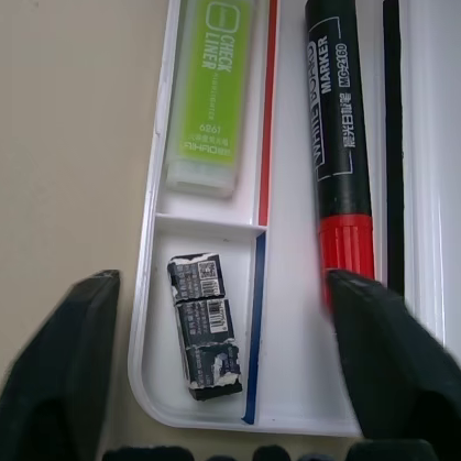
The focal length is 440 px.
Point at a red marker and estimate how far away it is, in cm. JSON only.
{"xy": [340, 156], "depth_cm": 14.6}
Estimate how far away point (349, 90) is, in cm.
15.0
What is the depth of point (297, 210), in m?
0.151
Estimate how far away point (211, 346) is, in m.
0.128
